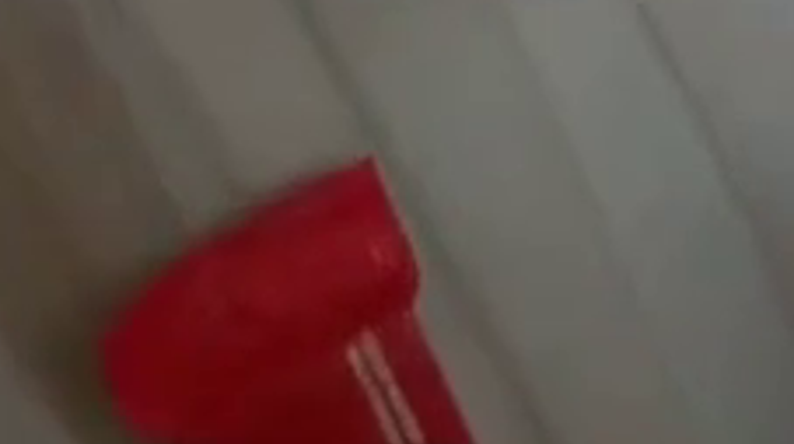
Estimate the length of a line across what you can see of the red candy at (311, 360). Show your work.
Real size ~ 3.2 cm
Endpoints: (144, 432), (414, 317)
Size in the image = sqrt((414 - 144)**2 + (432 - 317)**2) = 293 px
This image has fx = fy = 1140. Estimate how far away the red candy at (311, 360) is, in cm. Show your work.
Distance = focal length * real size / size in the image = 1140 * 3.2 / 293 = 12.5 cm
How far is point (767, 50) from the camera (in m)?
0.144
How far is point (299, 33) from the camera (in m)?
0.127
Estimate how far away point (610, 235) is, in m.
0.140
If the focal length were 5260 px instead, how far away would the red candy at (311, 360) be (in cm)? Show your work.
Distance = focal length * real size / size in the image = 5260 * 3.2 / 293 = 57.4 cm
